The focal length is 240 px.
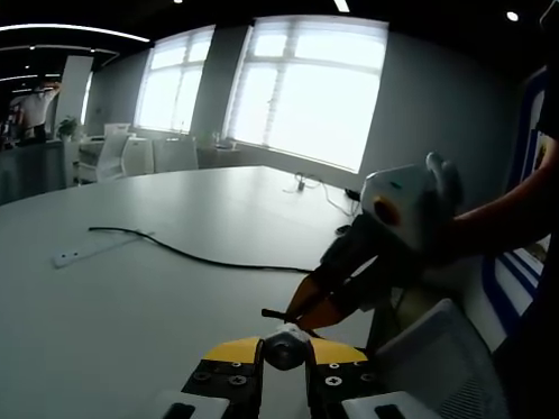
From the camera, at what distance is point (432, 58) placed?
5.546 feet

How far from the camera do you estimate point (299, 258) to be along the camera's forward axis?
62.6 cm

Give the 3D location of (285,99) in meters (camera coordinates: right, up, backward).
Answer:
(0.068, 1.310, -2.604)

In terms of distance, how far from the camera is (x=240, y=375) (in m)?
0.069

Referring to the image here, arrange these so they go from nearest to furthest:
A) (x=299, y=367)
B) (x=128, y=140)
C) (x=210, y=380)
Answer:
(x=210, y=380), (x=299, y=367), (x=128, y=140)

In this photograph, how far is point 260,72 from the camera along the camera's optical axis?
105.43 inches

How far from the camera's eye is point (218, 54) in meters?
2.838

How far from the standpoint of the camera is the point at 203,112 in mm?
3088

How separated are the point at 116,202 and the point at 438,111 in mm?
2569

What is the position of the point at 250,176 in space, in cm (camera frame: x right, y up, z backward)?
(-19.4, 22.2, -159.4)

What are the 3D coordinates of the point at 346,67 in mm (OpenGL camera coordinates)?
(719, 1583, -2217)

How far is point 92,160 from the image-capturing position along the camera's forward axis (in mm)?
2599

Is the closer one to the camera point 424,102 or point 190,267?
point 190,267

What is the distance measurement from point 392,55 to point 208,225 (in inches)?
97.44

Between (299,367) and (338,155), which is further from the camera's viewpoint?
(338,155)

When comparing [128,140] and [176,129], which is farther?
[176,129]

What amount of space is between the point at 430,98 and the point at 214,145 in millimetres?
2460

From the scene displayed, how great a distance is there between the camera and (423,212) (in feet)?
0.516

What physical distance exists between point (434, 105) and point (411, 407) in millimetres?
2551

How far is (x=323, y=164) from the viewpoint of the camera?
248.0cm

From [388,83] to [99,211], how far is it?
99.36 inches

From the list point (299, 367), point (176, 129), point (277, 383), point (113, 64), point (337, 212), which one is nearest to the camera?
point (277, 383)

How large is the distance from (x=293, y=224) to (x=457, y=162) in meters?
1.969
